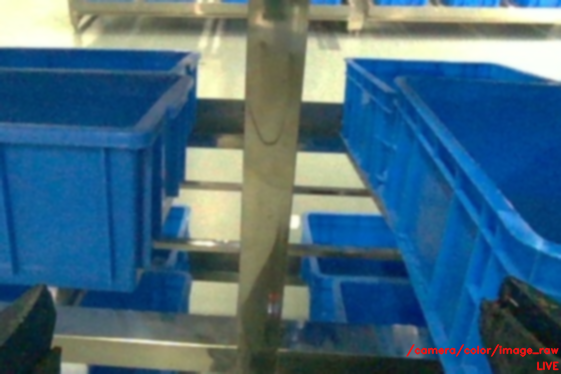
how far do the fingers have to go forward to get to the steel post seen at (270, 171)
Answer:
The forward distance from the fingertips along the approach axis to the steel post seen at (270, 171) is 256 mm.
